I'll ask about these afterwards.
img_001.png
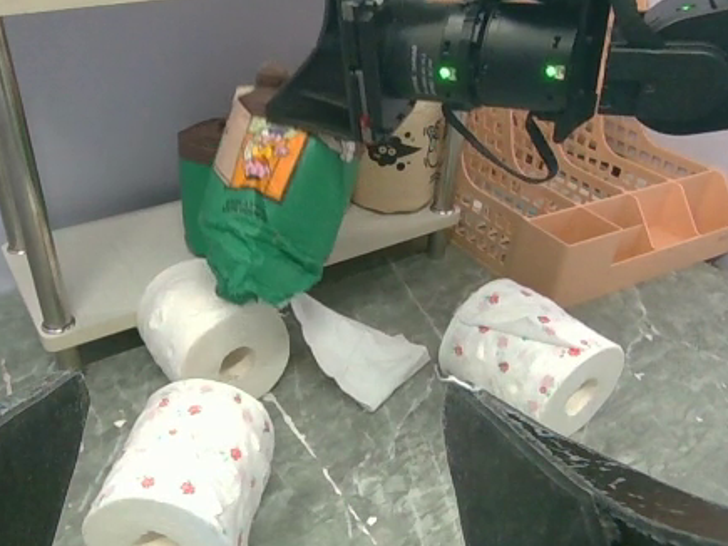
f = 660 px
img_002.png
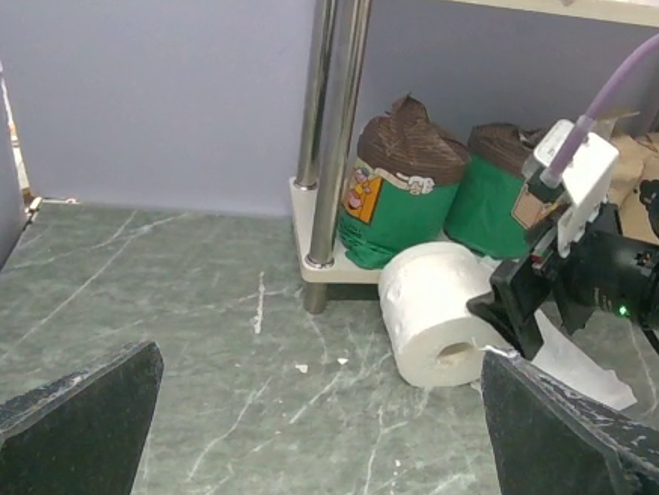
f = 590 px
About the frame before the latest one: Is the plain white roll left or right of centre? Left
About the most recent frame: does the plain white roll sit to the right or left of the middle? Right
